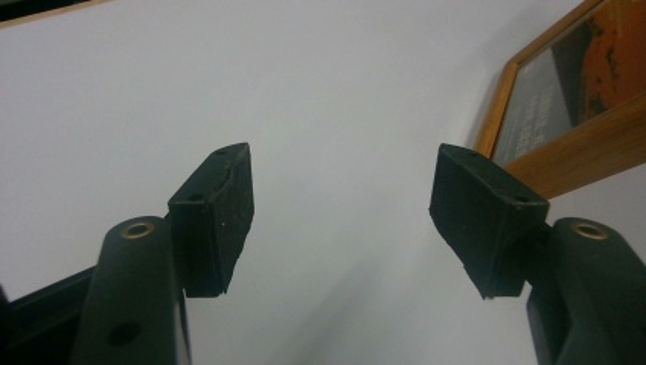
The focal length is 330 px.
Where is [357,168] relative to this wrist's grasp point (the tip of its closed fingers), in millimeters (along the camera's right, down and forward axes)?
(16, -4, 94)

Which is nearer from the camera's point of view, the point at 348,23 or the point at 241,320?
the point at 241,320

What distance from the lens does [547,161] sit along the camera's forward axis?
160mm

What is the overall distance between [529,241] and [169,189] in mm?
168

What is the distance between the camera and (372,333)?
5.42 inches

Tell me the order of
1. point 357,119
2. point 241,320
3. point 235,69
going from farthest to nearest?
point 235,69 → point 357,119 → point 241,320

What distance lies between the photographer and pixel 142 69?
25.5 cm

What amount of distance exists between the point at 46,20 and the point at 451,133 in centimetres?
36.4

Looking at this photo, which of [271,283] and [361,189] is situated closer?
[271,283]

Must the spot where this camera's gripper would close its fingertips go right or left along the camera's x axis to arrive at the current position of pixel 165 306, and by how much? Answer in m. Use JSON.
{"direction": "left", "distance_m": 0.031}

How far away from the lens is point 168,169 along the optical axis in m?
0.190

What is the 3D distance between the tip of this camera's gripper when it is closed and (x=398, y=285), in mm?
76

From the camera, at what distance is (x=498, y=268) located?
0.255ft

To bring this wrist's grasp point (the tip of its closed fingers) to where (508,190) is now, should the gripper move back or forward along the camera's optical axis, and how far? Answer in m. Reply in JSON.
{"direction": "back", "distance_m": 0.030}

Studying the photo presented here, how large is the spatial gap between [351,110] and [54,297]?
204 mm

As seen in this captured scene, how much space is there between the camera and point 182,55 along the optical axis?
0.273m

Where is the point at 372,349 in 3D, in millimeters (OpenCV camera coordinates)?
(20, 68, 134)

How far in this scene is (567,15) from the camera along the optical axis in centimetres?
25.9

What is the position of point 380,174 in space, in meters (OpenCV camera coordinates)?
(0.034, -0.005, 0.200)

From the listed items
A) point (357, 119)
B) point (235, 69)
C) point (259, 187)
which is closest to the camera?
point (259, 187)

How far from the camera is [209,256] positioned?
0.077m

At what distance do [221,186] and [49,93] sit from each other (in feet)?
0.750

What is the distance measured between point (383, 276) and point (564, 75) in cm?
17.5

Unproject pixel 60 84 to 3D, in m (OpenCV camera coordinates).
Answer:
(-0.189, -0.071, 0.235)

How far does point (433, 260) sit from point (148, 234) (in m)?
0.133

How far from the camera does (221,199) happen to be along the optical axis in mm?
80

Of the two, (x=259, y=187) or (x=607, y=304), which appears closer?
(x=607, y=304)
